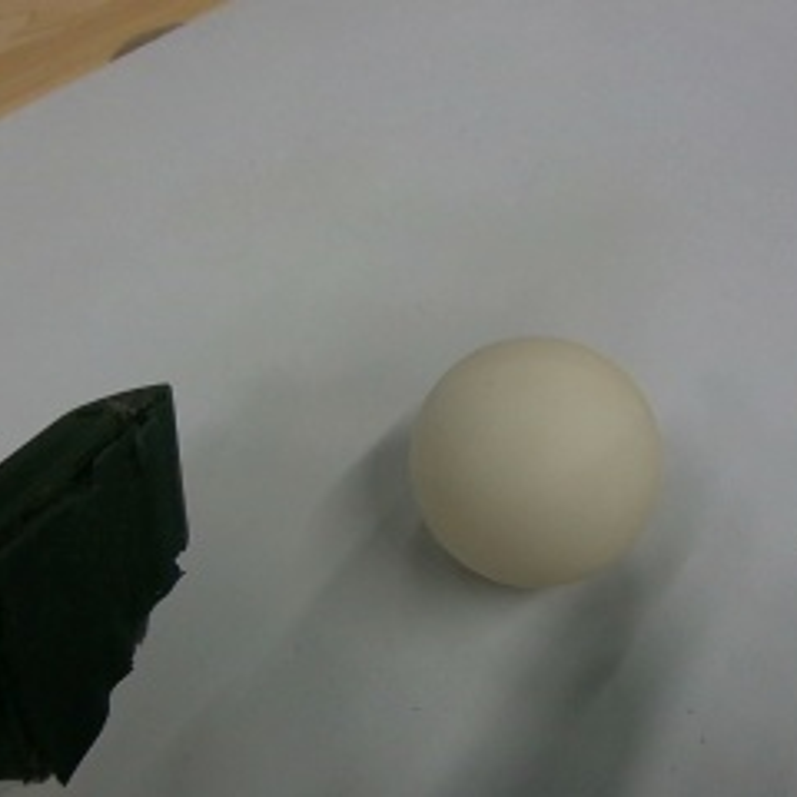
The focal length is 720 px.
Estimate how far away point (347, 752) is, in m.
0.110
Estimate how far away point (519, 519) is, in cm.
10.2
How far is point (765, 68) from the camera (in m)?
0.218
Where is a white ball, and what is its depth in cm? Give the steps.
Position in the image: (536, 436)
Opposite edges: (410, 463), (659, 463)
Apparent size = 659 − 410 = 249 px
Real size ≈ 3.8 cm
Distance from the camera = focal length × real size ÷ apparent size = 720 × 3.8 ÷ 249 = 11.0 cm
